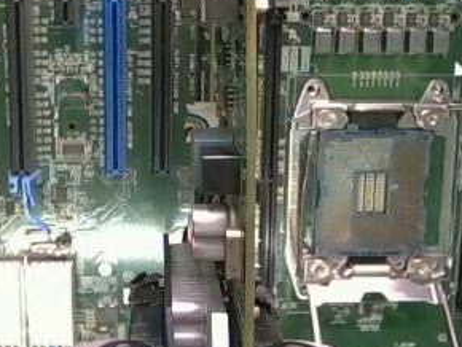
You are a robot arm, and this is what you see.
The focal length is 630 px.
Q1. If the open CPU socket gets towed away from the middle of the image, which side goes last, right or left?
A1. Left

Q2. After the wrist spins the camera 360 degrees about its viewing axis, where does the open CPU socket appear, left or right?
A2. Right

